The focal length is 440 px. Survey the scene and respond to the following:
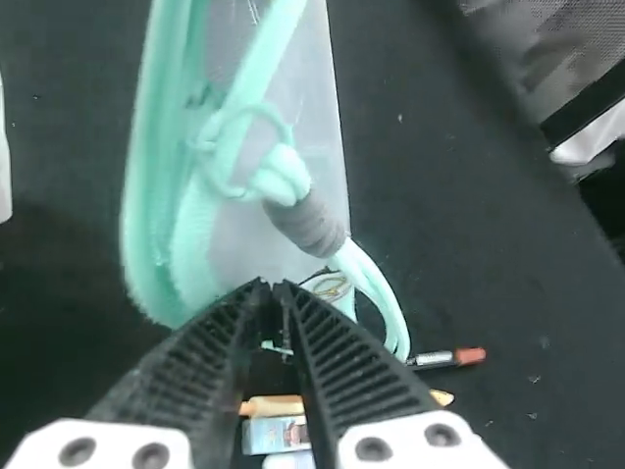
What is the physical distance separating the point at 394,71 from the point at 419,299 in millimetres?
237

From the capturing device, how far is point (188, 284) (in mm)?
144

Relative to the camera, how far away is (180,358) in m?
0.099

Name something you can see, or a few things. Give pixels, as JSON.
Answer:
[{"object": "zip cord", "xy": [244, 145]}]

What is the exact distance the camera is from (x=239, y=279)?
0.150m

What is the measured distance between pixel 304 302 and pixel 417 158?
0.294 metres

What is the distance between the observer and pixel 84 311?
0.231 metres

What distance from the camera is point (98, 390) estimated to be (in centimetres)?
21.8

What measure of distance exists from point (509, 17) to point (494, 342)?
0.481 m

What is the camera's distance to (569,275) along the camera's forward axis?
0.408 meters

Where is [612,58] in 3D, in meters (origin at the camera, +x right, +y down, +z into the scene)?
(0.371, -0.218, 0.549)

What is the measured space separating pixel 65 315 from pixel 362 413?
19.4 cm

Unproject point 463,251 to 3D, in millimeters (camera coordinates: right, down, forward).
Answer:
(123, 14, 365)

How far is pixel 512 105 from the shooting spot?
0.498 meters

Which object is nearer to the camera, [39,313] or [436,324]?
[39,313]

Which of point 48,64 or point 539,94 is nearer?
point 48,64

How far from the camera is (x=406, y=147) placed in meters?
0.394

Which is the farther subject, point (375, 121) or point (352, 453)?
point (375, 121)
